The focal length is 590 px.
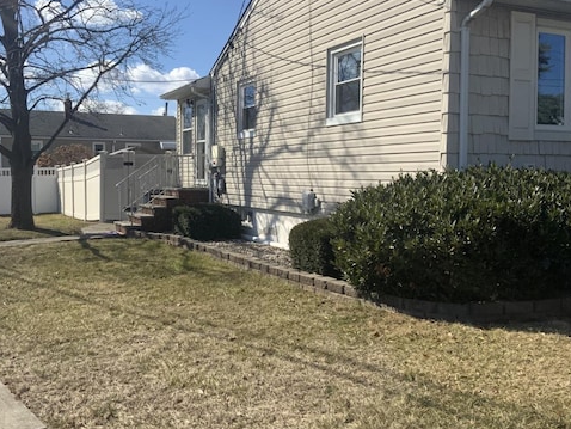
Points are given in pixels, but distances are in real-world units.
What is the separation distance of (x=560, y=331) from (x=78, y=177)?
53.9 feet

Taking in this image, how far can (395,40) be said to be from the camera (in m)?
8.03

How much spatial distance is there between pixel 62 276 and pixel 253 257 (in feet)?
9.53

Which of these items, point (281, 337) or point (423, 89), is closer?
point (281, 337)

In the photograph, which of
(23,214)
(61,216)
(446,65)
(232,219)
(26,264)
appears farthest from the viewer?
(61,216)

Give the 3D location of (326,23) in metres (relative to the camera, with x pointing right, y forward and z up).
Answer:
(0.65, 9.46, 3.05)

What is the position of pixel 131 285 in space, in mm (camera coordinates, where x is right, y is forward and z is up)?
(-2077, 7945, -954)

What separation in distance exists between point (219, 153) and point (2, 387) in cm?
870

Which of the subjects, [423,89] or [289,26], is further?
[289,26]

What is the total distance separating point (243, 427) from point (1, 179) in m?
20.1

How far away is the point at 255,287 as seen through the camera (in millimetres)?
7625

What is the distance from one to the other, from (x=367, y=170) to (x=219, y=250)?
2824mm

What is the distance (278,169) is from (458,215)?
534cm

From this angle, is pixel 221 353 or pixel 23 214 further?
pixel 23 214

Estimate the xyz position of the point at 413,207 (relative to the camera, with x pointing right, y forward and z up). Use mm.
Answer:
(1291, 6078, 74)

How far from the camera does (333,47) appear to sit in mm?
9304

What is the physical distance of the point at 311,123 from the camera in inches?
390

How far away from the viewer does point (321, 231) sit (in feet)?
25.0

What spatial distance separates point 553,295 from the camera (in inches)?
249

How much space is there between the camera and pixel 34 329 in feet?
19.2

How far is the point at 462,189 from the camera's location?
6.10 metres

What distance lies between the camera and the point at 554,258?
6040 millimetres

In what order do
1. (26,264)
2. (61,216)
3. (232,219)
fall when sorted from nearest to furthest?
(26,264) < (232,219) < (61,216)
